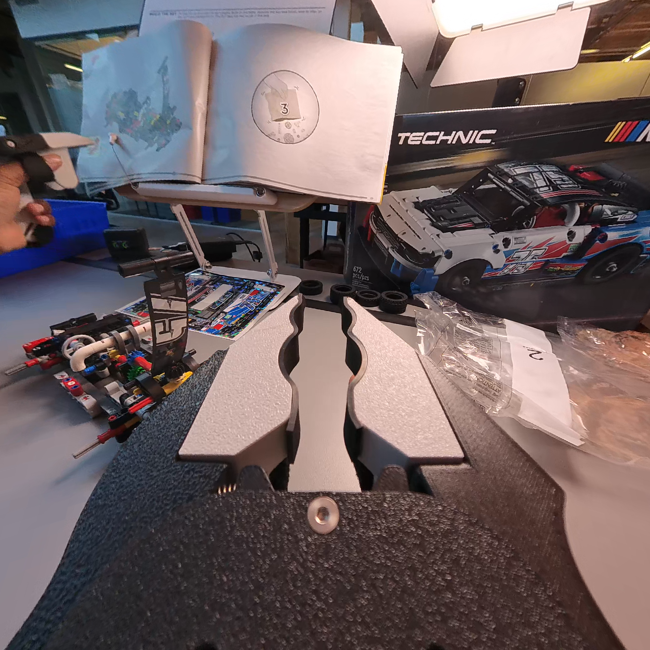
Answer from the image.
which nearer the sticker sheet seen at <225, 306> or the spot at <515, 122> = spot at <515, 122>
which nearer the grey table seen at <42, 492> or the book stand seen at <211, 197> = grey table
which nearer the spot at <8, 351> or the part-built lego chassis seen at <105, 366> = part-built lego chassis seen at <105, 366>
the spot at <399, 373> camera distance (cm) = 8.6
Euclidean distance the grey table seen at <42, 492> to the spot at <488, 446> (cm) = 26.5
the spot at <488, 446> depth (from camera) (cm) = 6.6
